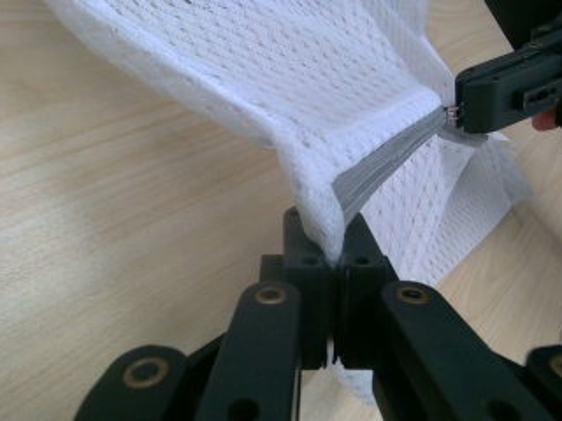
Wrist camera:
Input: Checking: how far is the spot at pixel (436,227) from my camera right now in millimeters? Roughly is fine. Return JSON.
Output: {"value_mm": 209}
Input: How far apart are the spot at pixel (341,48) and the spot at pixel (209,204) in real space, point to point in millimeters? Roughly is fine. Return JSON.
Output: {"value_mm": 108}
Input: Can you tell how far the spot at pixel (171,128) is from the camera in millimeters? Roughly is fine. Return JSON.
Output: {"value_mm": 141}
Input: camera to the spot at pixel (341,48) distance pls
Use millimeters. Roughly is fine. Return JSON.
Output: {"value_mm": 189}
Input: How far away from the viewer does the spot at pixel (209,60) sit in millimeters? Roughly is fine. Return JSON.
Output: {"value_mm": 145}
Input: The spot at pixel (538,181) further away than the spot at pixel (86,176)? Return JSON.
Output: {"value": true}
